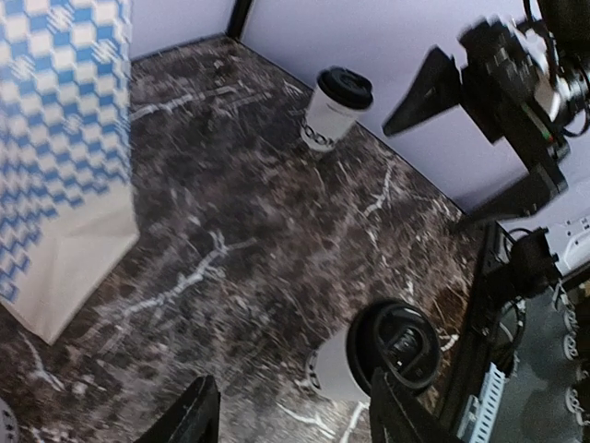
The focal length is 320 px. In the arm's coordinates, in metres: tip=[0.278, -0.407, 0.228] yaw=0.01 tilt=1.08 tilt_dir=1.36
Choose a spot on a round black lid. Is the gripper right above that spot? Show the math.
Round black lid: at (343, 85)
Spot straight below the gripper: (209, 406)
Gap right in the image ~ 0.112 m
Gap up in the image ~ 0.380 m
Image right, in the arm's axes = (cos(yaw), sin(yaw)) = (cos(0.01), sin(0.01)) = (1.000, 0.010)
Image up, in the arm's axes = (-sin(yaw), cos(yaw)) = (-0.010, 1.000)
Move = gap right * image right + gap up * image up = 0.112 * (1.000, 0.010) + 0.380 * (-0.010, 1.000) = (0.108, 0.381) m
Target = tip + move = (0.278, -0.407) + (0.108, 0.381) = (0.386, -0.026) m
Distance to move = sqrt(0.108**2 + 0.381**2) = 0.396 m
Lined up (within 0.02 m)? 0.396 >= 0.02, so no
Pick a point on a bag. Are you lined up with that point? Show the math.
Bag: at (68, 226)
Spot straight below the gripper: (209, 406)
Gap right in the image ~ -0.145 m
Gap up in the image ~ 0.115 m
Image right, in the arm's axes = (cos(yaw), sin(yaw)) = (cos(0.01), sin(0.01)) = (1.000, 0.010)
Image up, in the arm's axes = (-sin(yaw), cos(yaw)) = (-0.010, 1.000)
Move = gap right * image right + gap up * image up = -0.145 * (1.000, 0.010) + 0.115 * (-0.010, 1.000) = (-0.146, 0.114) m
Target = tip + move = (0.278, -0.407) + (-0.146, 0.114) = (0.132, -0.293) m
Distance to move = sqrt((-0.146)**2 + 0.114**2) = 0.185 m
Lined up (within 0.02 m)? 0.185 >= 0.02, so no
